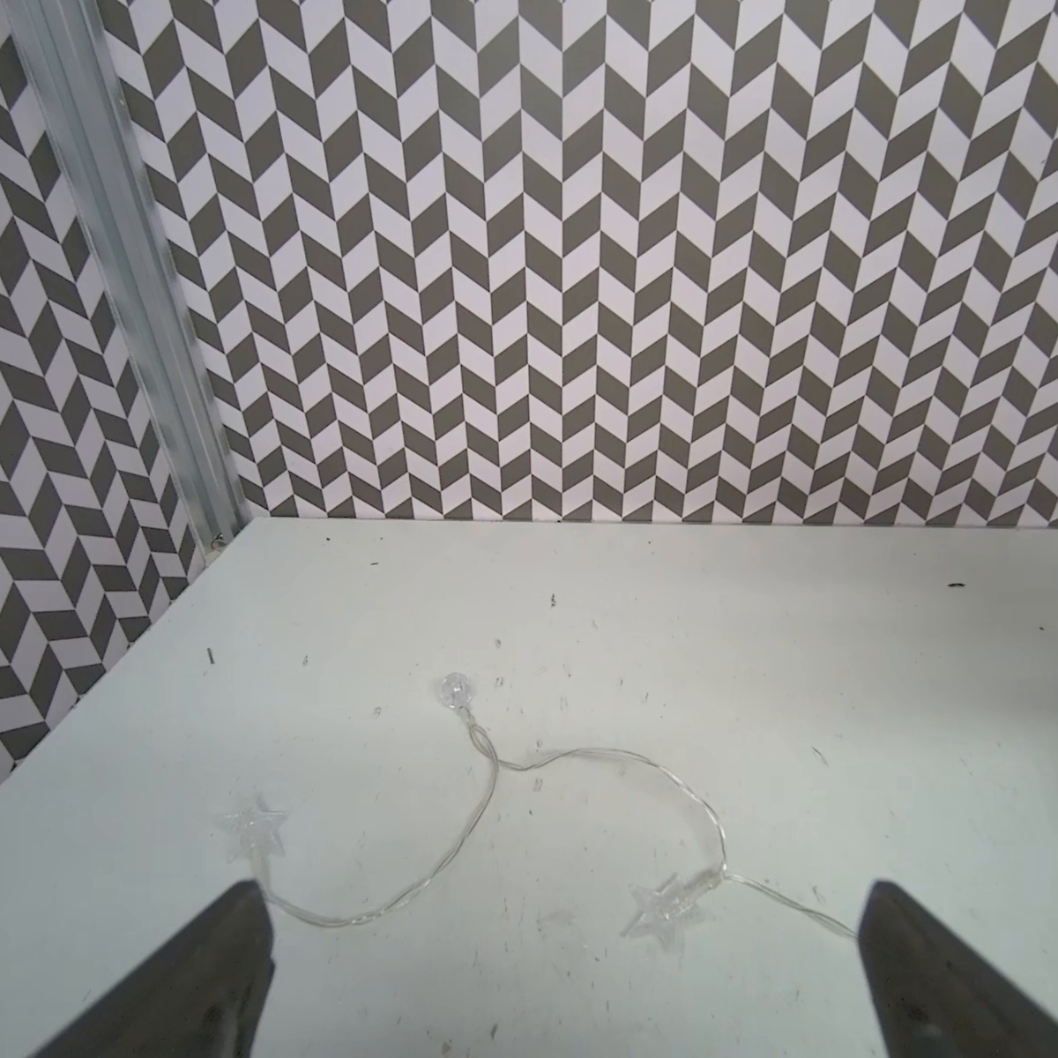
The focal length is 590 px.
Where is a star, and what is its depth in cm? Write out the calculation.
Pixel: (667, 909)
Endpoints: (631, 893), (703, 918)
Apparent size = sqrt((703 - 631)^2 + (918 - 893)^2) = 76 px
Actual size: about 2.7 cm
Depth = focal length * actual size / apparent size = 590 * 2.7 / 76 = 21.0 cm
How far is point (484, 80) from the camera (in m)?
0.375
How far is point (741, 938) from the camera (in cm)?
21.4
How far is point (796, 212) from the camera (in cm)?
39.4
